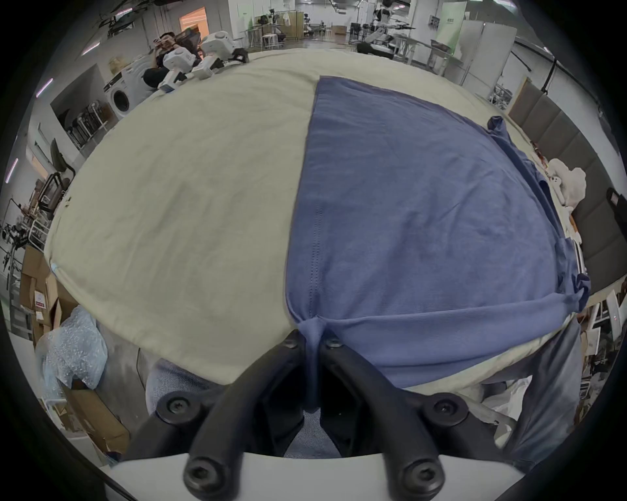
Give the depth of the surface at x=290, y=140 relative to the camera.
17.4cm
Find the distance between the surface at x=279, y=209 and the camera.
13.9cm
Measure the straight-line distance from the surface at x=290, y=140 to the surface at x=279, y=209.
9.3cm
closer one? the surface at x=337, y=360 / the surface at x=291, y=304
the surface at x=337, y=360
